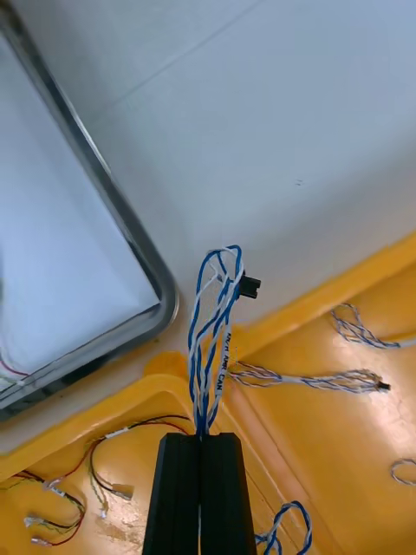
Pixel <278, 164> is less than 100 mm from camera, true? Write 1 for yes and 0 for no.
0

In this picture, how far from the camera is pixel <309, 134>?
approx. 290 mm

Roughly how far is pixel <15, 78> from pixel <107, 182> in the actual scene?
approx. 117 mm

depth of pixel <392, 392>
approx. 323 mm

